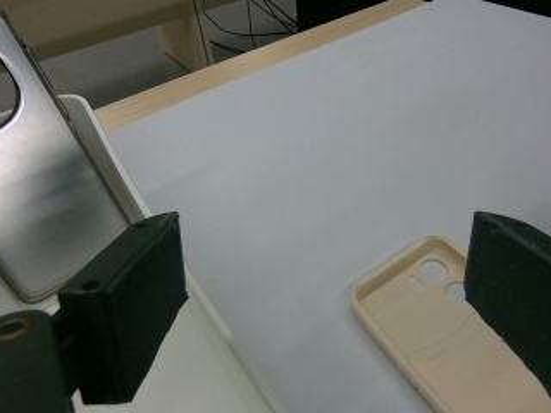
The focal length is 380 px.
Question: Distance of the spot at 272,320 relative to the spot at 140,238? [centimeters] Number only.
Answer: 15.6

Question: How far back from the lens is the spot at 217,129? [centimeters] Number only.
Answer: 37.0

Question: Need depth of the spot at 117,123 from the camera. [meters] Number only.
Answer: 0.434

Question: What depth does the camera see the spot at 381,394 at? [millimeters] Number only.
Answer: 189

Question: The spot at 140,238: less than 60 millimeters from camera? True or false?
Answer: false

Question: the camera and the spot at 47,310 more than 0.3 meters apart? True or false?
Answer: false

